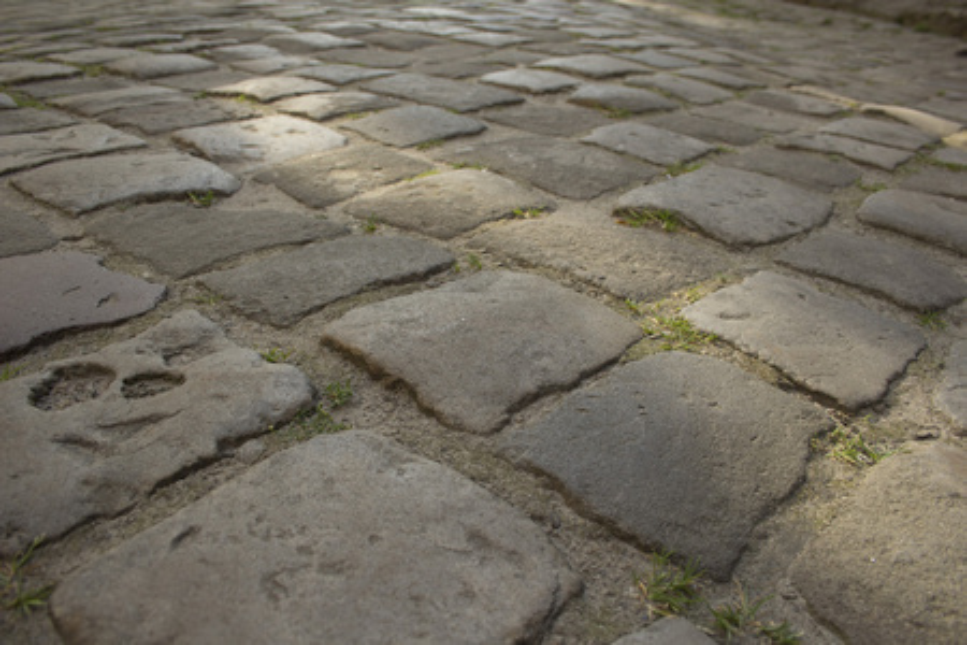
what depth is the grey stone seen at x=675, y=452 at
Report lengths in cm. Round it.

The camera is 59 cm from the grey stone seen at x=675, y=452.

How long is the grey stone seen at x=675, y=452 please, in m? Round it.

It's 0.19 m long.

